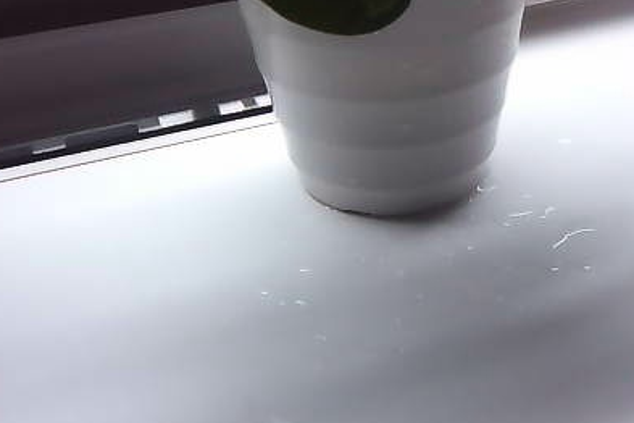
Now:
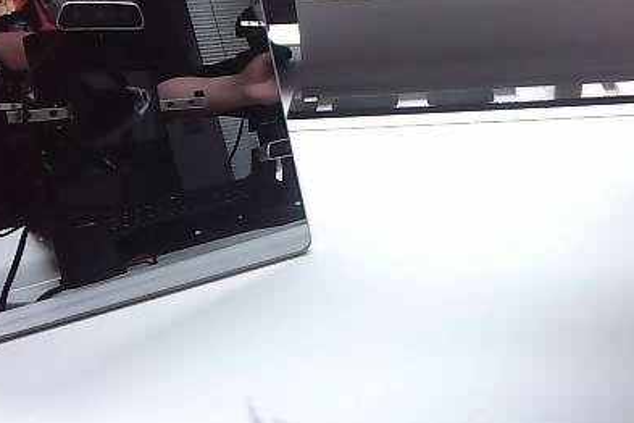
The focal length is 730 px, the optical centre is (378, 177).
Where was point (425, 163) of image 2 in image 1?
[23, 218]
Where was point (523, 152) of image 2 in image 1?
[130, 186]
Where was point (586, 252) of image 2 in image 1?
[184, 274]
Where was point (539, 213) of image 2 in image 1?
[141, 245]
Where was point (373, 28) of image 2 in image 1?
out of view
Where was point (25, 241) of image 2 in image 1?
out of view
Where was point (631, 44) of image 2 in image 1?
[239, 63]
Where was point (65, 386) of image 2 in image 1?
out of view
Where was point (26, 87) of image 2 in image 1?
out of view
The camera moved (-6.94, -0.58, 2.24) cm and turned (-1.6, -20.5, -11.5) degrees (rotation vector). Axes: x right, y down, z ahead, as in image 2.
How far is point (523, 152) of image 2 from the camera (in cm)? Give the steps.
In image 1: (130, 186)
Lens distortion: small
Without the rotation = (130, 186) rotated by (1.6, 20.5, 11.5) degrees = (403, 144)
Disparity in x = 403 - 523 = -120 px
Pixels from centre = 403 - 378 = 25 px
Depth = (focal length × move right - pixels from centre × move ahead) / disparity = (730 × (-6.94) - 25 × 2.24) / (-120) = (-5066.2 - 56) / (-120) = -5122.2 / (-120) = 42.7 cm
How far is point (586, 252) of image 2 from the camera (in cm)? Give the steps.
In image 1: (184, 274)
Lens distortion: small
Without the rotation = (184, 274) rotated by (1.6, 20.5, 11.5) degrees = (435, 237)
Disparity in x = 435 - 586 = -151 px
Pixels from centre = 435 - 378 = 57 px
Depth = (focal length × move right - pixels from centre × move ahead) / disparity = (730 × (-6.94) - 57 × 2.24) / (-151) = (-5066.2 - 127.68) / (-151) = -5193.88 / (-151) = 34.4 cm
